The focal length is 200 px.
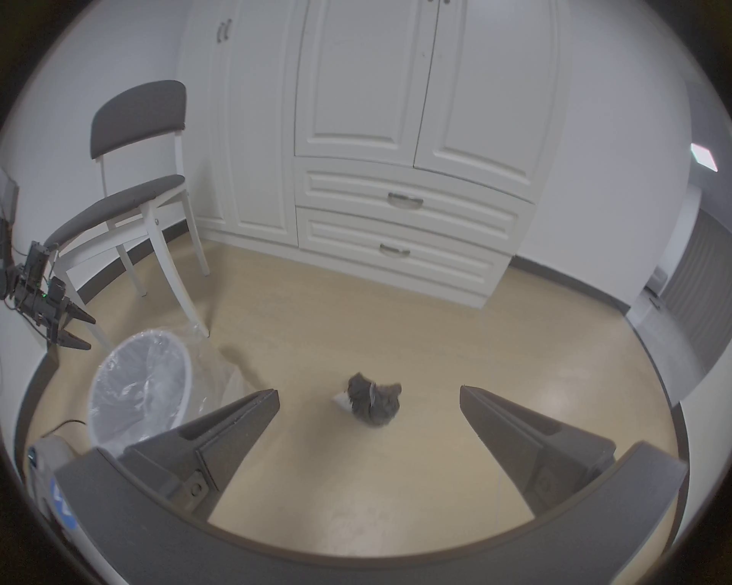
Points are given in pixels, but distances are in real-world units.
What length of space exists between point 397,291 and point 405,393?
16.13 inches

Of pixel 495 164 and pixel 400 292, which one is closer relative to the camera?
pixel 495 164

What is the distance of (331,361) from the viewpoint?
0.510m

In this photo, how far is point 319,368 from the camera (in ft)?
1.605

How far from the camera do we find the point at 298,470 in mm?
297

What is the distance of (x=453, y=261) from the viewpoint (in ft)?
2.112

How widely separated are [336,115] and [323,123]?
4.6 cm

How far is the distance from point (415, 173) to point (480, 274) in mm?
404

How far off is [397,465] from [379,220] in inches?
26.52

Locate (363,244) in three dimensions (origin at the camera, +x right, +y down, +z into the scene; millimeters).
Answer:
(-7, -179, 712)

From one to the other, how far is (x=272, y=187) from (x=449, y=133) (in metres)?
0.636

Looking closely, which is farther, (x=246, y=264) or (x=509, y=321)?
(x=246, y=264)

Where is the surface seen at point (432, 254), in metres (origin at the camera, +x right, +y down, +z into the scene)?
(0.229, -0.134, 0.652)

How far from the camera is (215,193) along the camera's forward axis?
2.442ft

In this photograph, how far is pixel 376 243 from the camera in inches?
27.37

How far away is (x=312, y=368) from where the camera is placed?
485 millimetres

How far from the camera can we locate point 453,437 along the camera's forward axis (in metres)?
0.372

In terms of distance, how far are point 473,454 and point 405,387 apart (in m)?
0.234

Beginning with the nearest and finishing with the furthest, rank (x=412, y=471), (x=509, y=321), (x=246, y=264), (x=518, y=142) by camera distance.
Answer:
(x=412, y=471) → (x=518, y=142) → (x=509, y=321) → (x=246, y=264)

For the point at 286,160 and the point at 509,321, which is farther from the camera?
the point at 509,321

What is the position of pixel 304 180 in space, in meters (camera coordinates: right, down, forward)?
(-0.214, -0.393, 0.615)

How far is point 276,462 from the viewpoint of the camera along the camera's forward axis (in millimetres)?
301

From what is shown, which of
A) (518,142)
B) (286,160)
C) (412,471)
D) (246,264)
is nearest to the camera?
(412,471)
